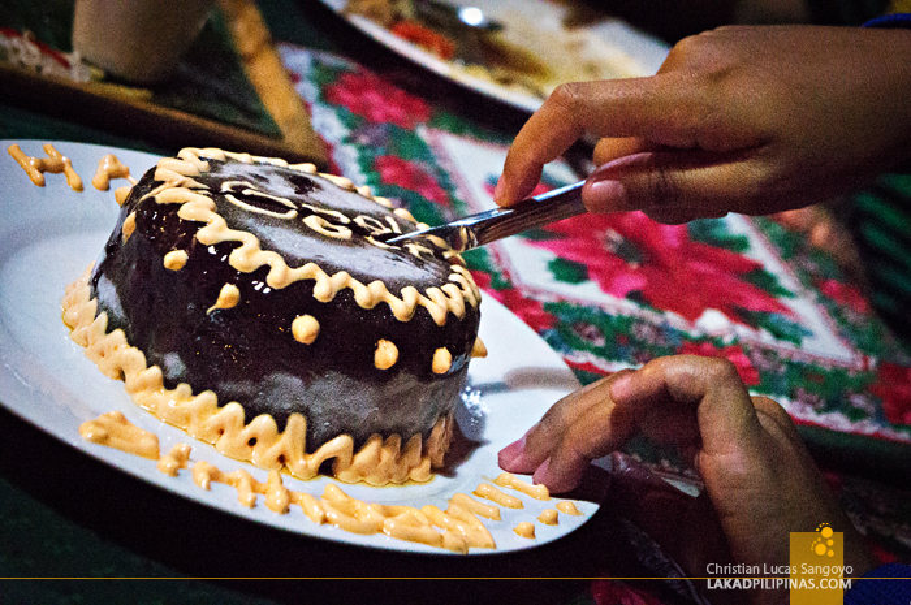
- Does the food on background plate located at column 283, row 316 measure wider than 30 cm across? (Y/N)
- N
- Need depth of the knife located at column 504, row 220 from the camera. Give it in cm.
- Approximately 46.3 cm.
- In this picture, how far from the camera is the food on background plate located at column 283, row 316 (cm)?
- I'd estimate 40.0 cm.
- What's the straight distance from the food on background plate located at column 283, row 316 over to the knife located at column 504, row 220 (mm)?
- The distance is about 107 mm.
